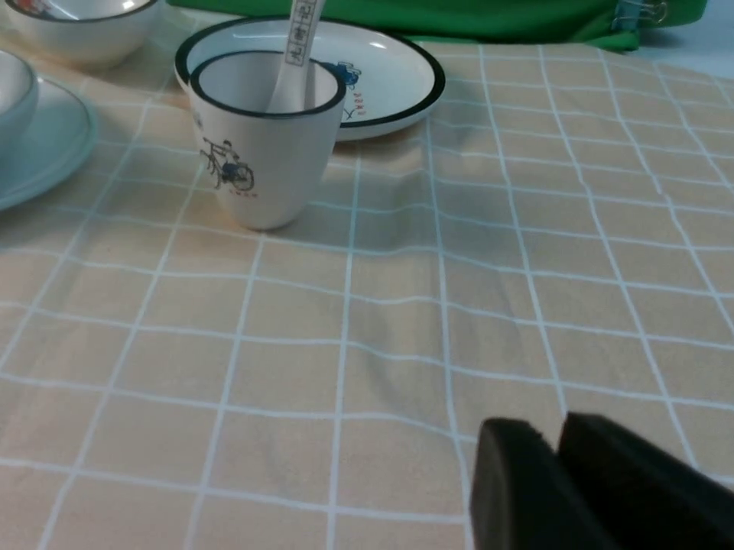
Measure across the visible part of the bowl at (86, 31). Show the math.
Actual size: about 8.6 cm
Edges: (21, 33), (150, 33)
Apparent size = 150 - 21 = 129 px
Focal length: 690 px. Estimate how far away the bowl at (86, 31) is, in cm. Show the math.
Depth = focal length * actual size / apparent size = 690 * 8.6 / 129 = 46.0 cm
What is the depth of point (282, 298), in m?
0.338
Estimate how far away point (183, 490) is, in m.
0.256
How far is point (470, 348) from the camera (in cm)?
32.0
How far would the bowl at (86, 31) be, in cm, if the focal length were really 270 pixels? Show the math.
Depth = focal length * actual size / apparent size = 270 * 8.6 / 129 = 18.0 cm
